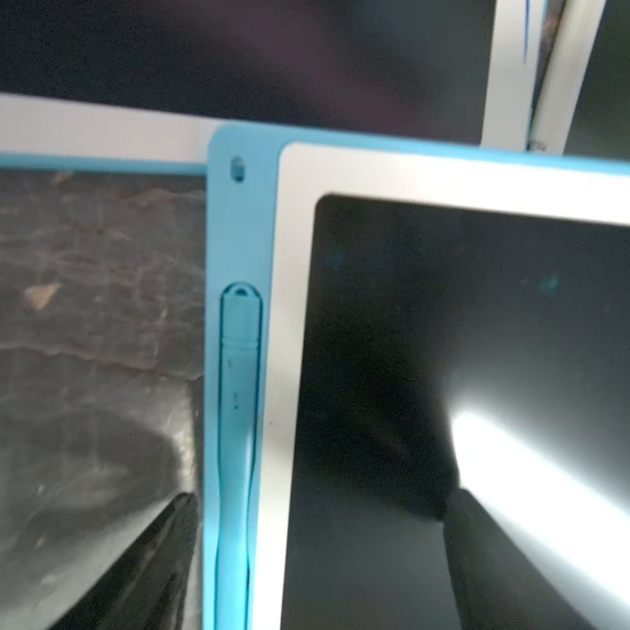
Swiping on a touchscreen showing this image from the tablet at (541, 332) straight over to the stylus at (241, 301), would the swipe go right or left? left
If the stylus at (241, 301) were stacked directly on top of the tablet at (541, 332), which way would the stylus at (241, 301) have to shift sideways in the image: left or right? right
